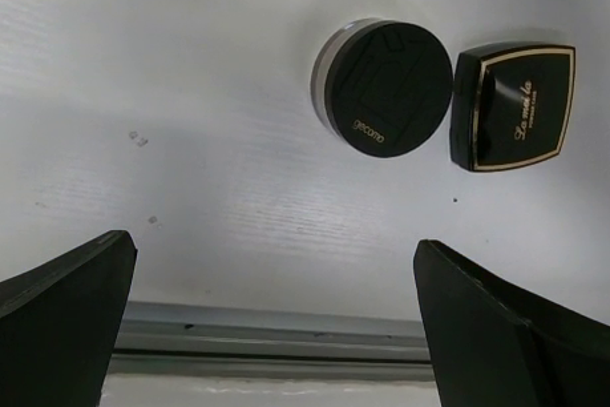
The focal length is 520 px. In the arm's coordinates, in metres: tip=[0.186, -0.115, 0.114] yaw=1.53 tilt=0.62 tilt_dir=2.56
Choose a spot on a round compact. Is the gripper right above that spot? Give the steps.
Round compact: at (382, 72)
Spot straight below the gripper: (201, 147)
Gap right in the picture ≈ 0.076 m
Gap up in the picture ≈ 0.035 m
Picture right, in the arm's axes = (cos(yaw), sin(yaw)) = (cos(1.53), sin(1.53)) = (0.041, 0.999)
Picture up, in the arm's axes = (-sin(yaw), cos(yaw)) = (-0.999, 0.041)
Move = gap right × picture right + gap up × picture up = 0.076 × (0.041, 0.999) + 0.035 × (-0.999, 0.041) = (-0.032, 0.077) m
New position = tip + move = (0.186, -0.115) + (-0.032, 0.077) = (0.154, -0.038) m
Distance to move = √((-0.032)² + 0.077²) = 0.083 m
Lined up (within 0.02 m)? 0.083 ≥ 0.02, so no
